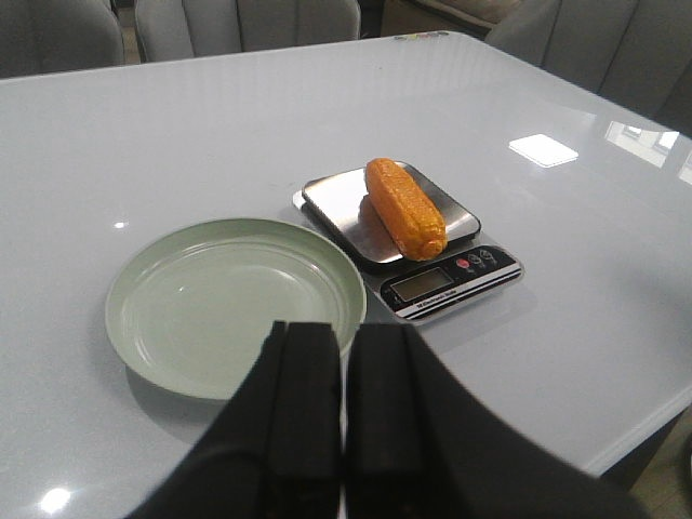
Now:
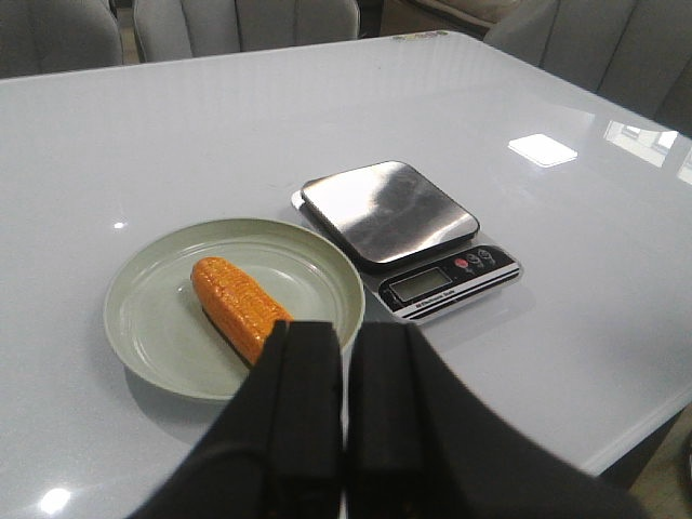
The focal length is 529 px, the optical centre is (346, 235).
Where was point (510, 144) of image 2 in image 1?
[511, 144]
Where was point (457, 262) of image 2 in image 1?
[459, 262]
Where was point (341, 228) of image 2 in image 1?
[342, 228]
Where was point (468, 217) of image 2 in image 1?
[469, 217]
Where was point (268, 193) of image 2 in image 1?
[269, 192]
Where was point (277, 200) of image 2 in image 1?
[278, 200]
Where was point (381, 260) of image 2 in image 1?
[382, 260]
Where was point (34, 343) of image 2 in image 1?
[35, 342]
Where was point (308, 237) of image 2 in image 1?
[309, 237]
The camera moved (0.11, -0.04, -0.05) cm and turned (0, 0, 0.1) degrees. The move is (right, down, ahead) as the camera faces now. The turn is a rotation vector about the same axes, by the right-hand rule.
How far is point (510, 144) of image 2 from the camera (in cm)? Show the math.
Same point in image 1: (511, 144)
Lens distortion: small
With the camera's turn undone = (511, 144) rotated by (0, 0, -0.1) degrees = (511, 144)
Disparity in x = 511 − 510 = 1 px, too small to triangulate
Depth ≈ 73.3 cm
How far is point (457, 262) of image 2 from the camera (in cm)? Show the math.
Same point in image 1: (459, 262)
Lens distortion: small
With the camera's turn undone = (459, 262) rotated by (0, 0, -0.1) degrees = (459, 262)
Disparity in x = 459 − 457 = 2 px, too small to triangulate
Depth ≈ 48.3 cm
